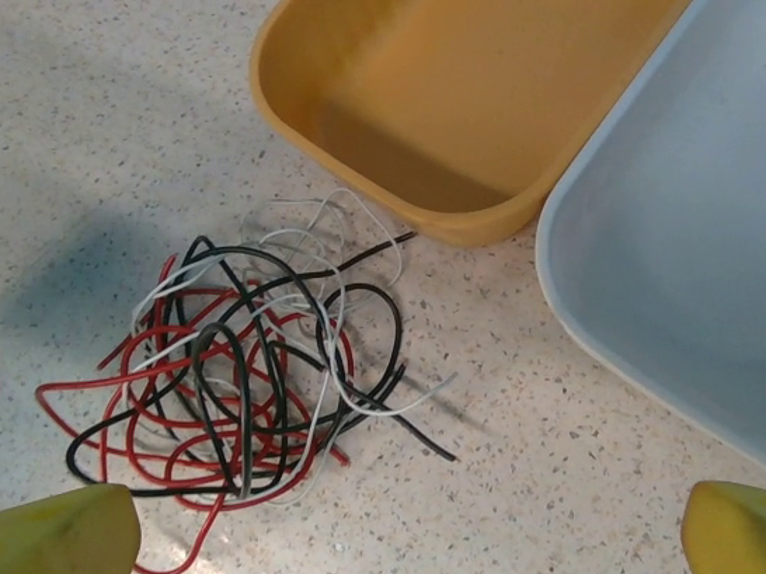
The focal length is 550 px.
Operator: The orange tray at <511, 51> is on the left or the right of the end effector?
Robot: right
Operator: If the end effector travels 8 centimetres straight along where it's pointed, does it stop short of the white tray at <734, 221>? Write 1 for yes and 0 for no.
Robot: 1
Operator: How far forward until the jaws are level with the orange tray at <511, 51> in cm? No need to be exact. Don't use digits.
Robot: twenty-seven centimetres
